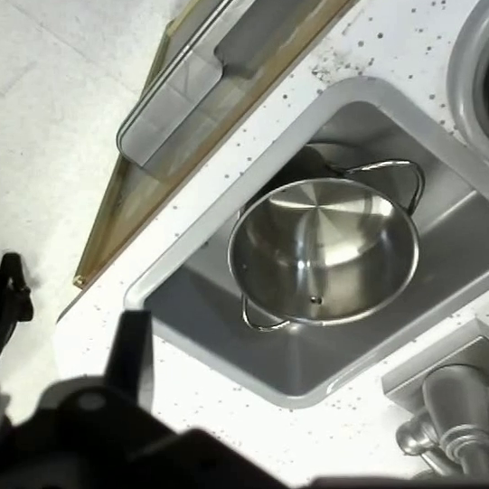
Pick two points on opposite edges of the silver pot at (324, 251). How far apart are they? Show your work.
Actual size ≈ 13.4 cm
Edge pixels: (231, 234), (418, 251)
Size in pixels = √((418 - 231)² + (251 - 234)²) = 188 px
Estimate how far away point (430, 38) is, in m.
0.354
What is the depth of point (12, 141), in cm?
107.9
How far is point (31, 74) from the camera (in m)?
1.005
